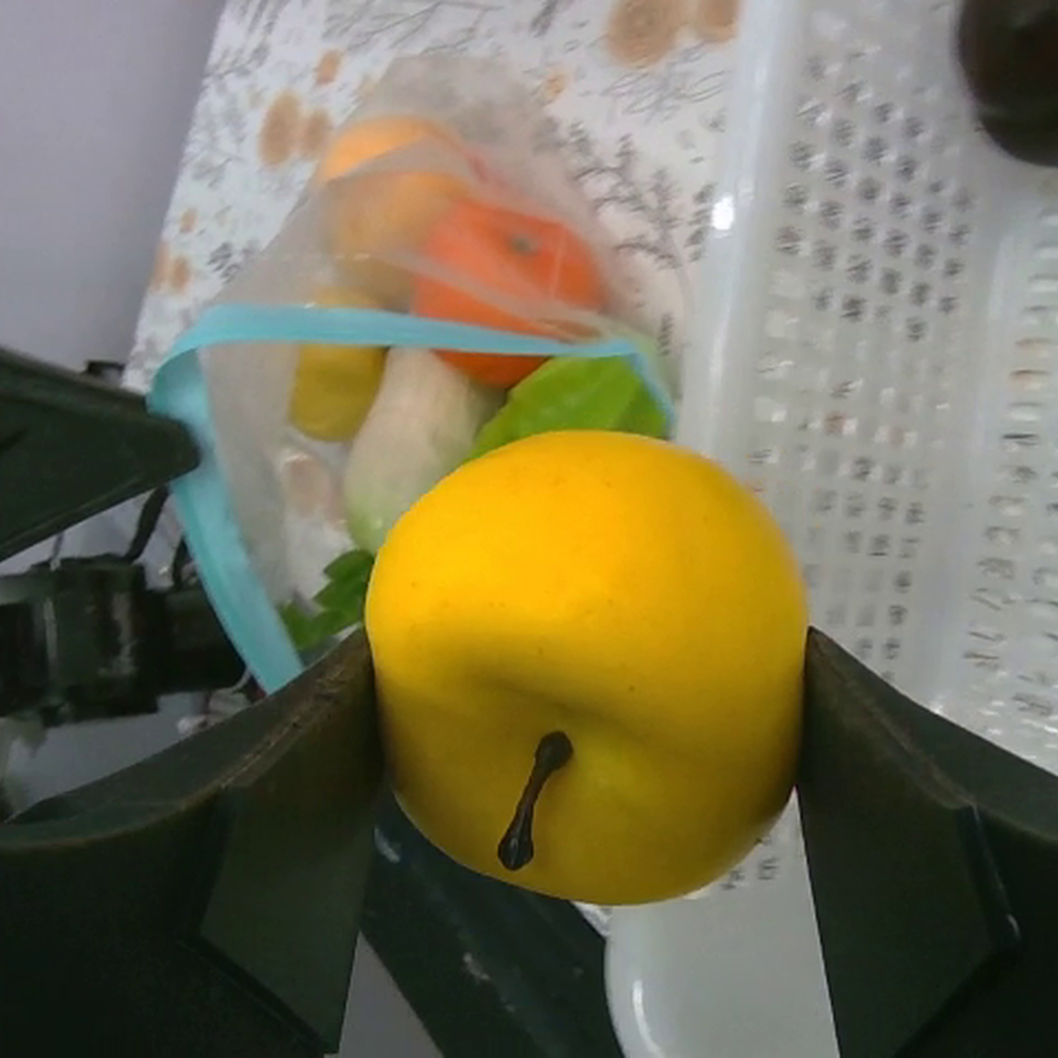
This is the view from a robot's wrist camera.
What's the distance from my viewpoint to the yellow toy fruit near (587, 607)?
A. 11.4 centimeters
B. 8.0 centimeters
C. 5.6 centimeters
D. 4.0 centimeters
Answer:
A.
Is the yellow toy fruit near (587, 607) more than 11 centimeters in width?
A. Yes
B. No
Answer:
B.
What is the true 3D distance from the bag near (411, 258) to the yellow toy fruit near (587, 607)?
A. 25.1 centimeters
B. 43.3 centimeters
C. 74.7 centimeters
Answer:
A.
